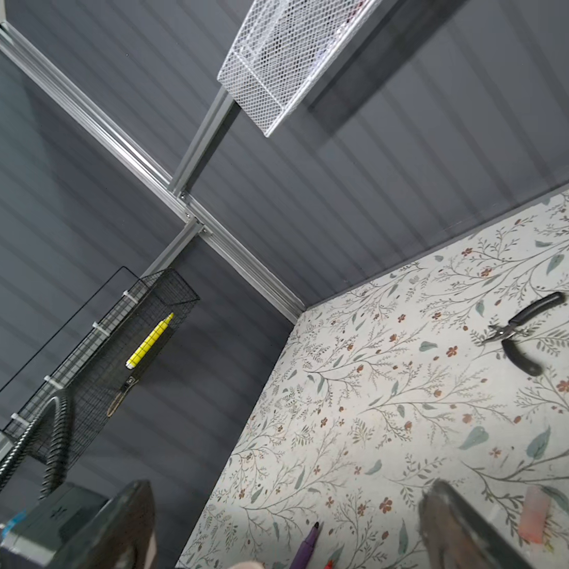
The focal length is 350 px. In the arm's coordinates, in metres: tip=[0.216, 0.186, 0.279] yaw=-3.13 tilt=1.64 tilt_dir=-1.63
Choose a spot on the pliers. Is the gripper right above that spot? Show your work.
Pliers: pixel (521, 359)
Where the gripper would land: below the image
Gap right in the image ≈ 0.104 m
Gap up in the image ≈ 0.251 m
Image right, in the arm's axes = (cos(yaw), sin(yaw)) = (cos(-3.13), sin(-3.13)) = (-1.000, -0.012)
Image up, in the arm's axes = (-sin(yaw), cos(yaw)) = (0.012, -1.000)
Move = gap right × image right + gap up × image up = 0.104 × (-1.000, -0.012) + 0.251 × (0.012, -1.000) = (-0.101, -0.252) m
Goal = tip + move = (0.216, 0.186) + (-0.101, -0.252) = (0.115, -0.066) m
Distance to move = √((-0.101)² + (-0.252)²) = 0.271 m
Lined up (within 0.02 m)? 0.271 ≥ 0.02, so no
